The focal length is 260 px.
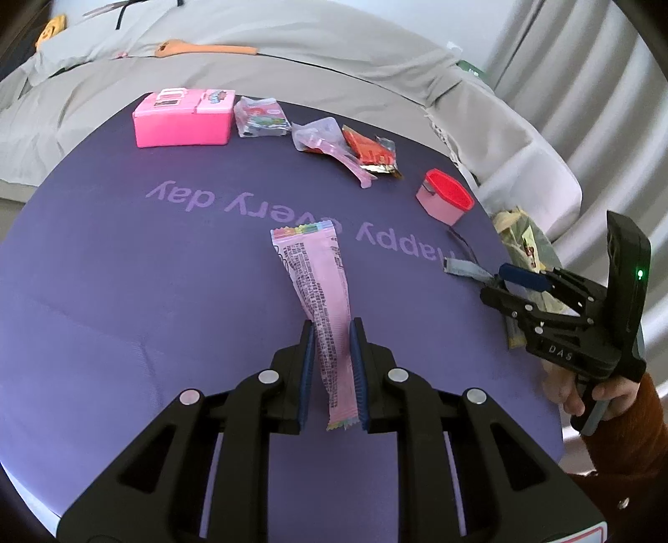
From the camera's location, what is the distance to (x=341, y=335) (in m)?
0.122

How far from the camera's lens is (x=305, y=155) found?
26.6 centimetres

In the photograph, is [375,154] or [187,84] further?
[187,84]

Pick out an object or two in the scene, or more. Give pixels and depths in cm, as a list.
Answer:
- long pink wrapper (317, 288): 12.9 cm
- purple table (125, 272): 12.9 cm

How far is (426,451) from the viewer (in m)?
0.045

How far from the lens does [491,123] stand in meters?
0.478

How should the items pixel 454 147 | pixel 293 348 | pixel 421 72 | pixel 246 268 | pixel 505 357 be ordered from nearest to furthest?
pixel 293 348, pixel 246 268, pixel 505 357, pixel 454 147, pixel 421 72

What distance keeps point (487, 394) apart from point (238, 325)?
5.05 inches

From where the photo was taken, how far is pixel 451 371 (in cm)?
16.4

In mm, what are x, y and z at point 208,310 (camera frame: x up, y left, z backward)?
(-26, 72, -137)

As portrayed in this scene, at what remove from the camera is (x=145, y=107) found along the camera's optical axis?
0.562 feet

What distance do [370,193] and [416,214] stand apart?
56 mm

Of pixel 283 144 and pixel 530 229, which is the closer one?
pixel 283 144

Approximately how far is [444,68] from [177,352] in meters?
1.107

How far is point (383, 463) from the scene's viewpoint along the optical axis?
0.114m

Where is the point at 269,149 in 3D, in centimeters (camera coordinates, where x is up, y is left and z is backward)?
(12.8, 6.8, -25.4)

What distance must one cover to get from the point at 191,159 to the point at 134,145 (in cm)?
8.8

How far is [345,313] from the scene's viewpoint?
0.412ft
